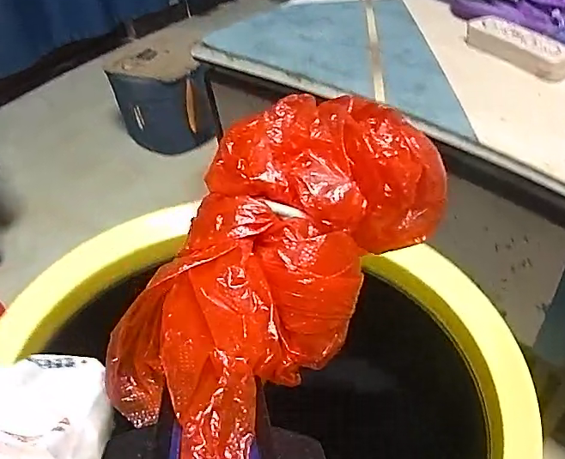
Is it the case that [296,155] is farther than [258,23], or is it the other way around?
[258,23]

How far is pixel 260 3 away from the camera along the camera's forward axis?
2.204 m

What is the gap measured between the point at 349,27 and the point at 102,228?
71.7cm

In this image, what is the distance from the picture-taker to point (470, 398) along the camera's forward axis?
0.250 m

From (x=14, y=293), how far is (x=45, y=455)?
1032 mm

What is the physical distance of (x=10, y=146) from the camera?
5.039 feet

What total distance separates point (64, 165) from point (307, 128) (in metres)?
1.402

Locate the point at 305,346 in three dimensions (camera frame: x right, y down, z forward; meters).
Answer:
(0.006, 0.028, 0.126)

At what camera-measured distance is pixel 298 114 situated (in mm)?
153

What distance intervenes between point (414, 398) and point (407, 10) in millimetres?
714

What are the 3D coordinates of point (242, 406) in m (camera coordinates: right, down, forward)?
(-0.008, 0.036, 0.103)

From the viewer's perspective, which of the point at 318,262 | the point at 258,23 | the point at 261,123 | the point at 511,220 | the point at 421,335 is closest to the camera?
the point at 318,262

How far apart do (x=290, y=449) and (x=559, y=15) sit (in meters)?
0.826

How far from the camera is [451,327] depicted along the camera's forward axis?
267 millimetres

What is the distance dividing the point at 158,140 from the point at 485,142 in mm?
986

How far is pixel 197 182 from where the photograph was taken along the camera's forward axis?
125.0 cm

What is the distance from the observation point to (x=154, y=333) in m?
0.122

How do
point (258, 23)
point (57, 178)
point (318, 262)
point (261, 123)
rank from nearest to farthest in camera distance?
1. point (318, 262)
2. point (261, 123)
3. point (258, 23)
4. point (57, 178)

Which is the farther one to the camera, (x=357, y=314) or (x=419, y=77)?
(x=419, y=77)

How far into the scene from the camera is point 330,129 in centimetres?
14.7

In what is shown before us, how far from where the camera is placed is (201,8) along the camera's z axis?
218.3 centimetres

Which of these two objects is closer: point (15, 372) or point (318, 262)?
point (318, 262)

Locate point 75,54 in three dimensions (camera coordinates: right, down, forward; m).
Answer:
(-0.820, -0.726, 1.941)
